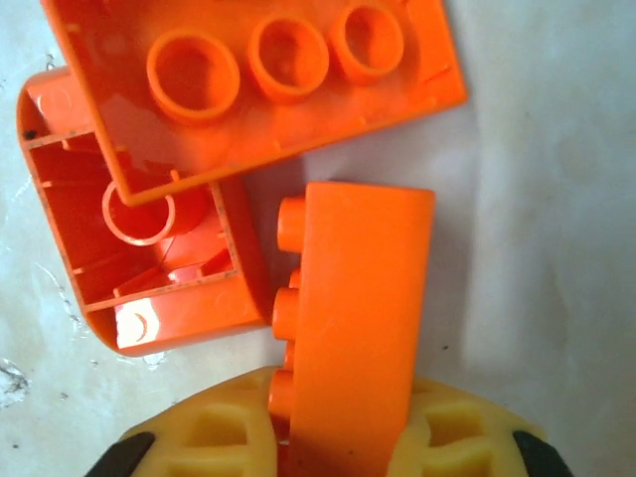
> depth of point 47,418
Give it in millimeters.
101 millimeters
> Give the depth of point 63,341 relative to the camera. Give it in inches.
3.8 inches
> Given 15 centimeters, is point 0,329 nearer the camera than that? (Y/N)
Y
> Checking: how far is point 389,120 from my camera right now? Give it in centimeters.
6.9 centimeters
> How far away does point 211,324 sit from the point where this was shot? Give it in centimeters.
7.5 centimeters
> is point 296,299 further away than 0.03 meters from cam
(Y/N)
Y
